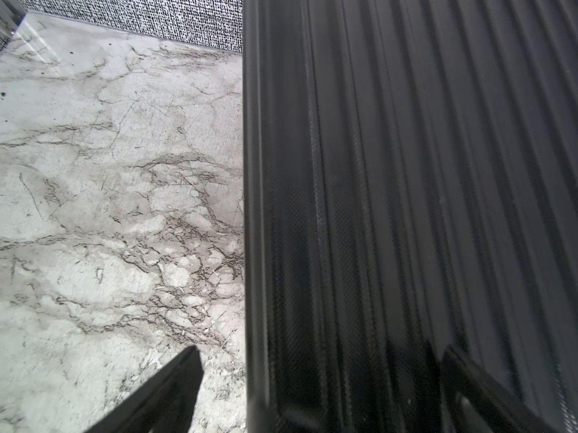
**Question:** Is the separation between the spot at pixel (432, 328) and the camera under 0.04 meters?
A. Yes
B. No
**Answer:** B

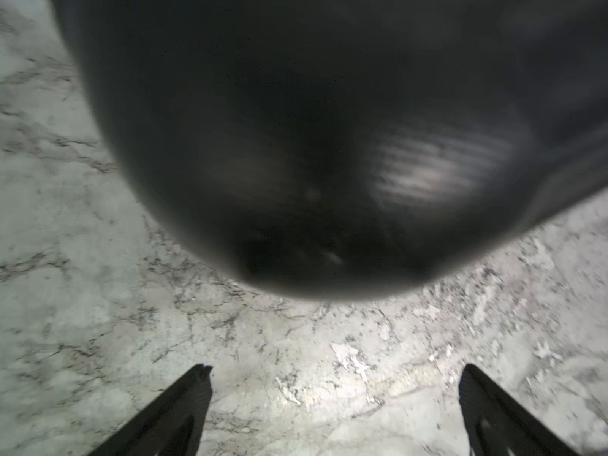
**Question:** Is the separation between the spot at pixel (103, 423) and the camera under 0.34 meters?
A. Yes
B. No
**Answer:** A

